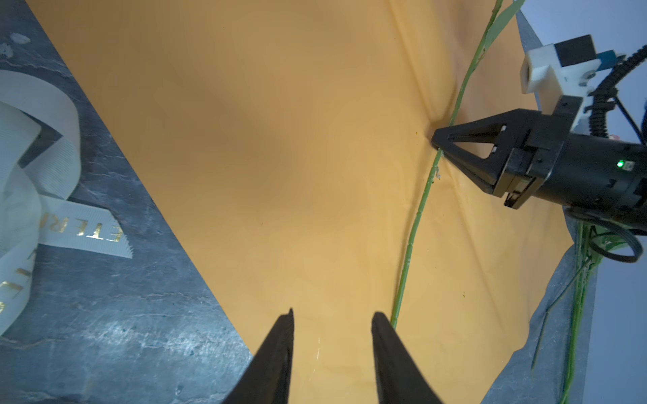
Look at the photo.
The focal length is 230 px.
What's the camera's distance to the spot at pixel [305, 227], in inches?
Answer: About 8.0in.
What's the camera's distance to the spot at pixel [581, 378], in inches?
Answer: About 19.0in.
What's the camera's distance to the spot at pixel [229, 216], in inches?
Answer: About 6.9in.
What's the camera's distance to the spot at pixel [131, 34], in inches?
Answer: About 5.9in.
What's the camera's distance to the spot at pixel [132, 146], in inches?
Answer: About 5.9in.
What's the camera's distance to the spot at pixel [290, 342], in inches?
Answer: About 3.5in.
